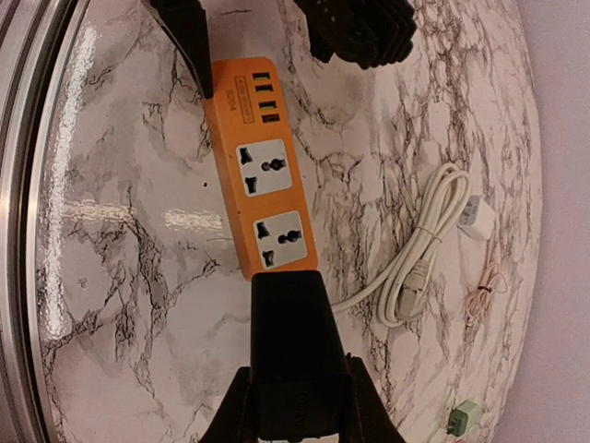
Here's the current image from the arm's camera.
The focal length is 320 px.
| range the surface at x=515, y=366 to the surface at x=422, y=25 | 601 millimeters. |
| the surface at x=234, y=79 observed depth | 197 millimeters. |
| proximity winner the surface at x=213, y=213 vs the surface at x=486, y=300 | The surface at x=213, y=213. |
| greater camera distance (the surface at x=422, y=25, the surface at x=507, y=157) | The surface at x=507, y=157. |
